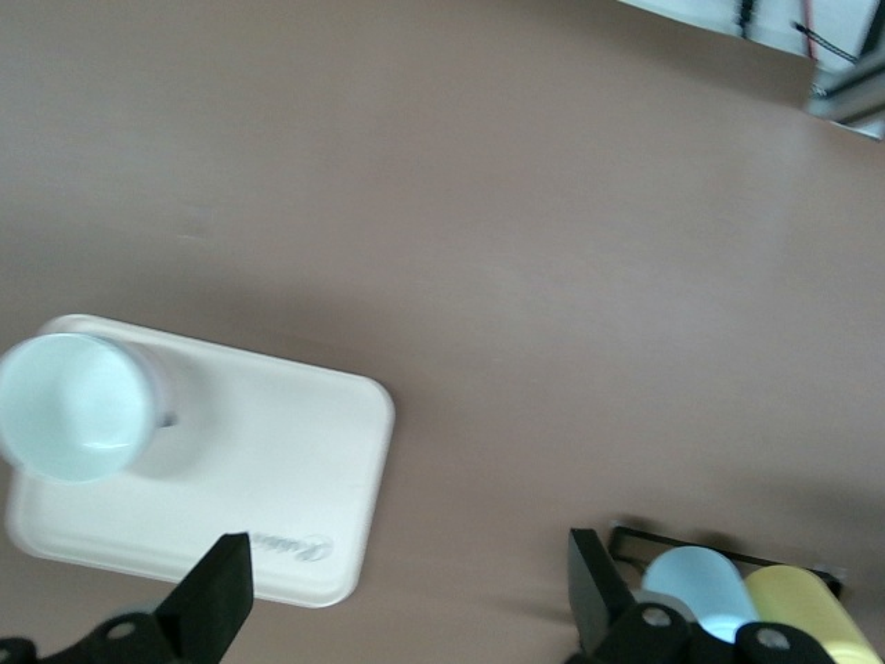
**Question:** Which direction, left or right, aligns the end effector with the tray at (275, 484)?
**Answer:** I'd say left.

**Question:** Does the pale cup lie on the left-hand or right-hand side of the gripper?
**Answer:** Hmm, left.

**Question:** Checking: how far is the tray from my camera right now?
**Answer:** About 485 mm.

**Question:** If the gripper moves 200 mm in the direction it points, is it still short of the pale cup, or not? True or false?
**Answer:** true

